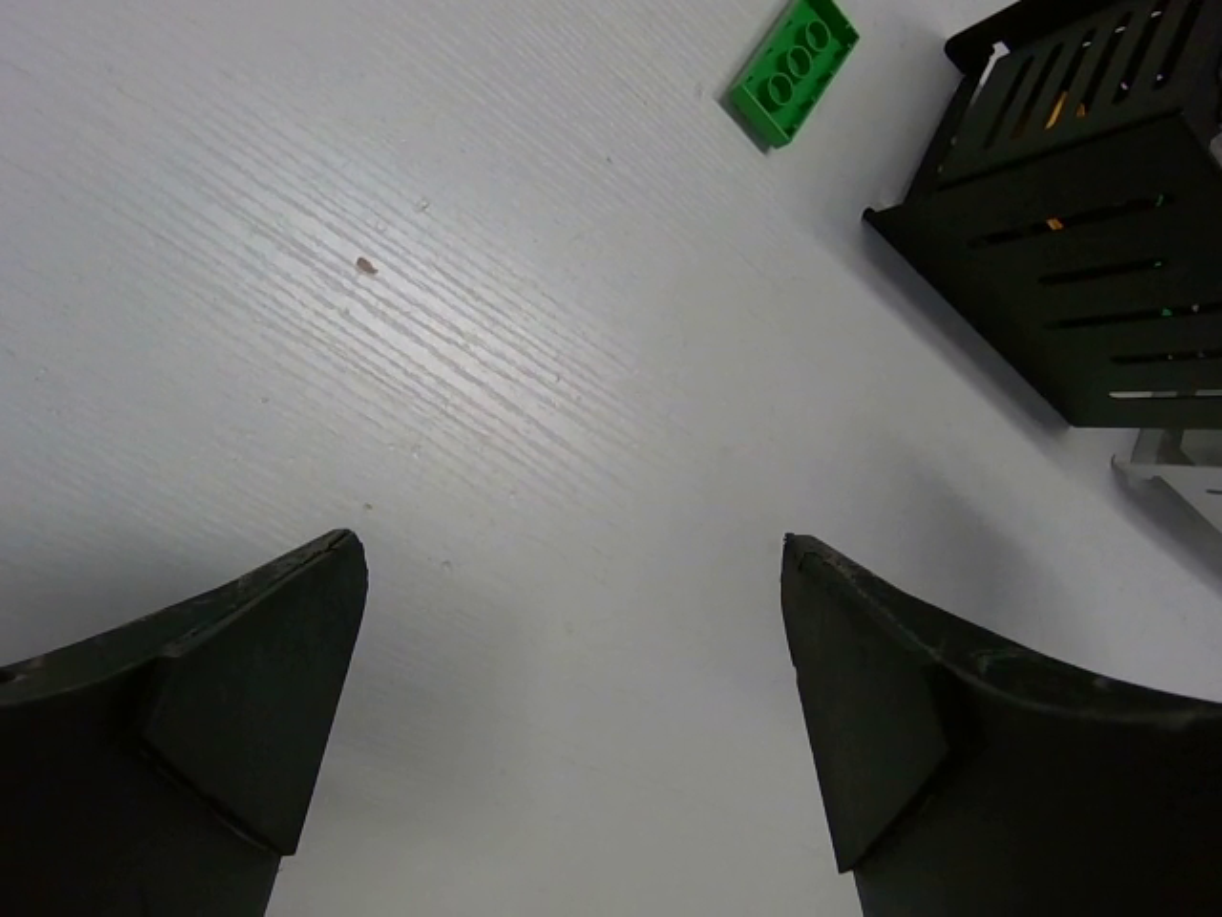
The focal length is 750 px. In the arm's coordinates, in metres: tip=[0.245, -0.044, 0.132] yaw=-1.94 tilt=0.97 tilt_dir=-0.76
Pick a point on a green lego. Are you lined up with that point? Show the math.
Green lego: pixel (795, 73)
Spot straight below the gripper: (411, 510)
Offset right in the picture ≈ 0.151 m
Offset up in the picture ≈ 0.175 m
Picture right, in the arm's axes = (cos(yaw), sin(yaw)) = (cos(-1.94), sin(-1.94)) = (-0.361, -0.933)
Picture up, in the arm's axes = (-sin(yaw), cos(yaw)) = (0.933, -0.361)
Move = offset right * picture right + offset up * picture up = 0.151 * (-0.361, -0.933) + 0.175 * (0.933, -0.361) = (0.109, -0.204) m
Target = tip + move = (0.245, -0.044) + (0.109, -0.204) = (0.354, -0.248) m
Distance to move = sqrt(0.109^2 + (-0.204)^2) = 0.231 m
Lined up (within 0.02 m)? 0.231 >= 0.02, so no
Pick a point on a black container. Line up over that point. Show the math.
Black container: pixel (1087, 249)
Spot straight below the gripper: (411, 510)
Offset right in the picture ≈ 0.242 m
Offset up in the picture ≈ 0.099 m
Picture right, in the arm's axes = (cos(yaw), sin(yaw)) = (cos(-1.94), sin(-1.94)) = (-0.361, -0.933)
Picture up, in the arm's axes = (-sin(yaw), cos(yaw)) = (0.933, -0.361)
Move = offset right * picture right + offset up * picture up = 0.242 * (-0.361, -0.933) + 0.099 * (0.933, -0.361) = (0.005, -0.262) m
Target = tip + move = (0.245, -0.044) + (0.005, -0.262) = (0.250, -0.306) m
Distance to move = sqrt(0.005^2 + (-0.262)^2) = 0.262 m
Lined up before moving (within 0.02 m)? 0.262 >= 0.02, so no
